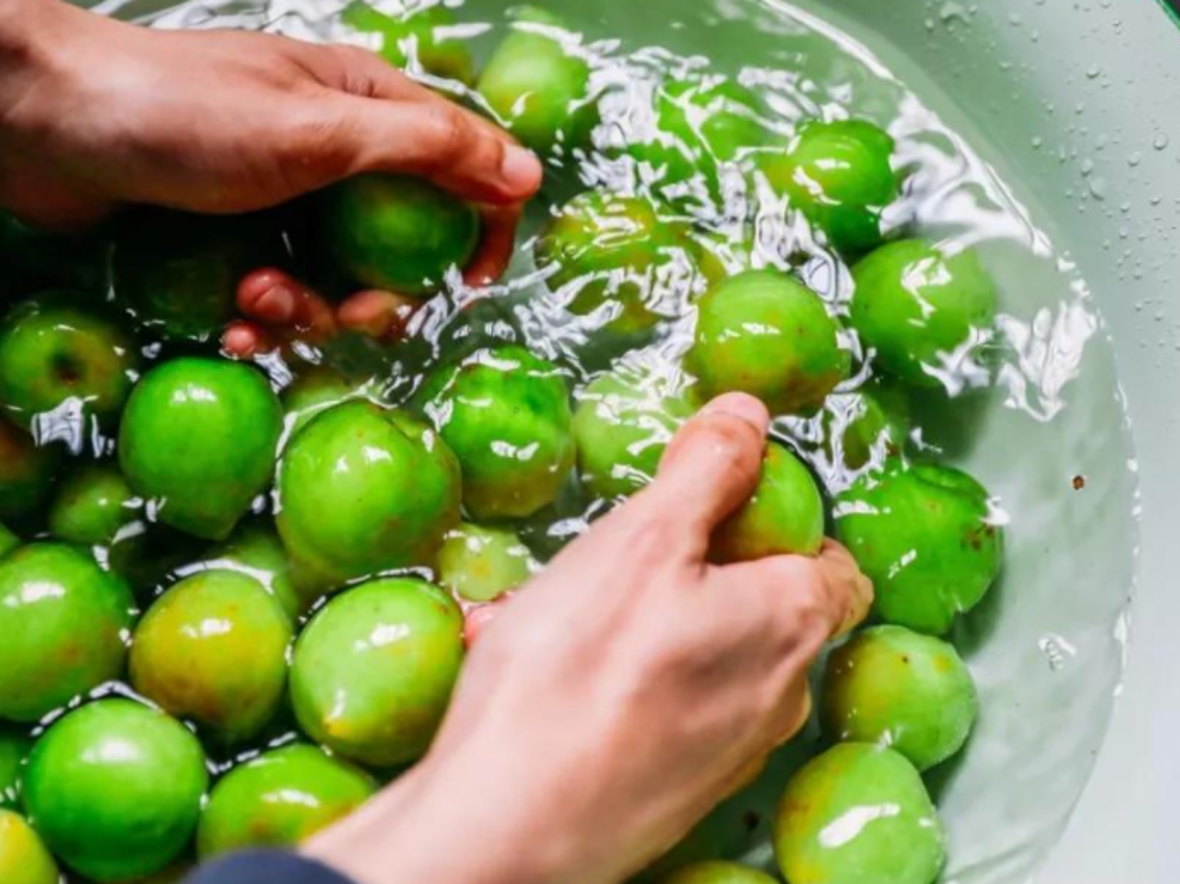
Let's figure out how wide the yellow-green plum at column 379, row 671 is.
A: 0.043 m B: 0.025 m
A
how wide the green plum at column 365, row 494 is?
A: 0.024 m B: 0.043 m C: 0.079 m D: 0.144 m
B
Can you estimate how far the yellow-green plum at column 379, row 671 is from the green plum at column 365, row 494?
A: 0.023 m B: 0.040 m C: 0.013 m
B
